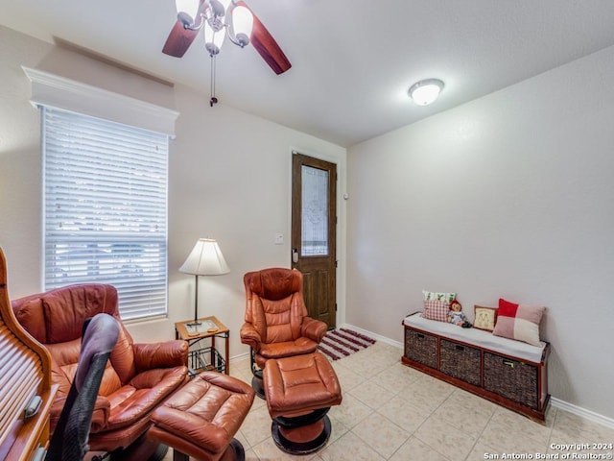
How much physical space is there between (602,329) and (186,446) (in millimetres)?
2945

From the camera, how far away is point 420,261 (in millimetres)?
2967

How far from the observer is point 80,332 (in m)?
1.62

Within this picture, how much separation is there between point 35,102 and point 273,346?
2.61 metres

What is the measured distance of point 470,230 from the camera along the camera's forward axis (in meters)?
2.57

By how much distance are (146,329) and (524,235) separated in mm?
3512

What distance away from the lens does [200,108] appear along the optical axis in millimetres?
2516

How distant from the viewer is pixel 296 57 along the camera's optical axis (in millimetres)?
1952

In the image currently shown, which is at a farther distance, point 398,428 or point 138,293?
point 138,293

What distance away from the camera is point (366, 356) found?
2863mm

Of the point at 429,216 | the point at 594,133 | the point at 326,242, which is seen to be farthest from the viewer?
the point at 326,242

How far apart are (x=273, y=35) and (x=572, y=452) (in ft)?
11.4

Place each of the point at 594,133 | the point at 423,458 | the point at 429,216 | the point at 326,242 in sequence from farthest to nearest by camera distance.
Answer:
the point at 326,242 → the point at 429,216 → the point at 594,133 → the point at 423,458

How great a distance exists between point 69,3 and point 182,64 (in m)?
0.69

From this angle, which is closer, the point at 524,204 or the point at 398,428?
the point at 398,428

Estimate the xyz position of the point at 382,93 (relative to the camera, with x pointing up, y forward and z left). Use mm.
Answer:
(1366, 2447, -753)

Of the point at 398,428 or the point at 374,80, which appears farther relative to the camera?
the point at 374,80

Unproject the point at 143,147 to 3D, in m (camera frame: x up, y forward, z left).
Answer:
(0.75, 2.21, 1.47)

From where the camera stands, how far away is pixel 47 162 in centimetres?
181

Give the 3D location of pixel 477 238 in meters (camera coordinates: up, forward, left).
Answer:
(-0.08, 2.52, -1.75)

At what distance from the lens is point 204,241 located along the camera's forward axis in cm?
224

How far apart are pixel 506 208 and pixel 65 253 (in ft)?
12.4

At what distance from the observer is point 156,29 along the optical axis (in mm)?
1709
